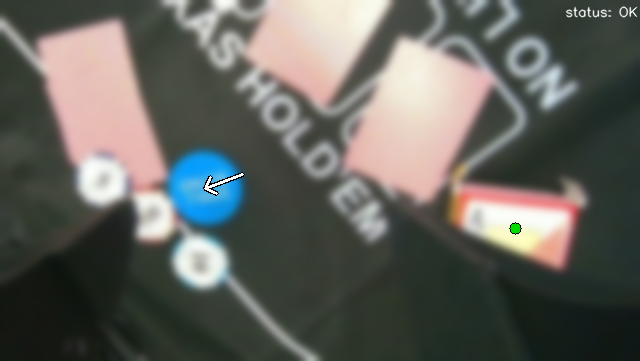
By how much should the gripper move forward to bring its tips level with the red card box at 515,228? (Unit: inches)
about 2.0 inches
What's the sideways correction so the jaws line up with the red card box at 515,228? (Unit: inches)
right by 5.9 inches
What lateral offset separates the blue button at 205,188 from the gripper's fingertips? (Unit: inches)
left by 1.5 inches
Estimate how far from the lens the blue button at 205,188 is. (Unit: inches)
about 11.9 inches
